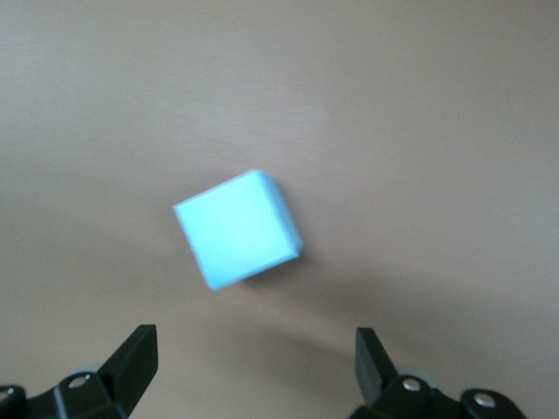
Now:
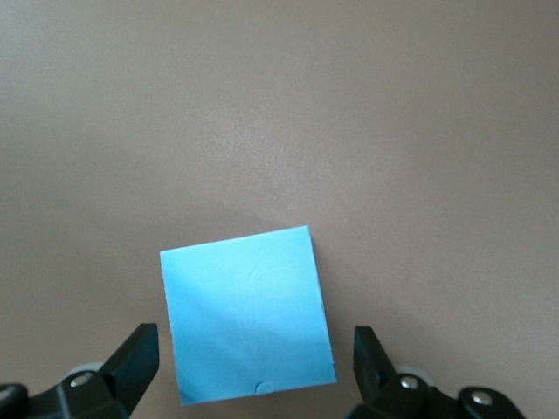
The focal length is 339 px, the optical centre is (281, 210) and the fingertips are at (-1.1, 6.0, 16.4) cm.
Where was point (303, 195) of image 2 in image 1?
[260, 141]
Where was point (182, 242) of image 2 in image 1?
[186, 196]
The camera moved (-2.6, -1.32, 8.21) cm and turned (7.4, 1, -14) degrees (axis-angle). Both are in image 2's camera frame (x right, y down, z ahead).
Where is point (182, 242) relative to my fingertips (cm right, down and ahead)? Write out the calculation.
Match in image 1: (186, 196)
Lens distortion: small
Without the rotation = (186, 196) rotated by (-7.4, -1, 14) degrees = (181, 216)
Parallax in y = 216 − 242 = -26 px
Pixels from centre = 216 − 210 = 6 px
Depth = (focal length × move down − pixels from centre × move ahead) / parallax = (339 × (-1.32) − 6 × 8.21) / (-26) = (-447.48 − 49.26) / (-26) = -496.74 / (-26) = 19.1 cm
Right of the camera = (x − centre x) × depth / focal length = (182 − 281) × 19.1 / 339 = -5.6 cm
Down from the camera = (y − centre y) × depth / focal length = (242 − 210) × 19.1 / 339 = 1.8 cm
Offset = (right, down, depth) − fingertips = (-5.6, 1.8, 19.1) − (-1.1, 6.0, 16.4) = (-4.5, -4.2, 2.7) cm
Between the fingers? no
